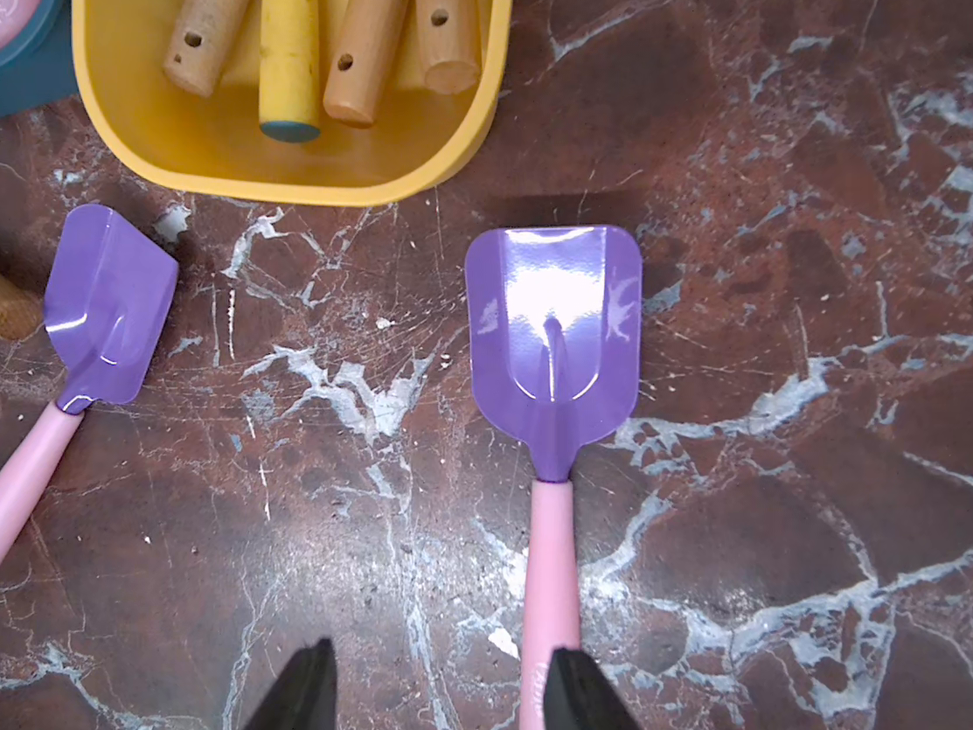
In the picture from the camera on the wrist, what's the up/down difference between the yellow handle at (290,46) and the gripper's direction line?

up by 79 millimeters

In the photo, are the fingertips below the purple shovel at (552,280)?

yes

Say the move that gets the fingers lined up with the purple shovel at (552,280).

right by 45 millimeters, up by 1 millimeter

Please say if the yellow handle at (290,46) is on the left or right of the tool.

left

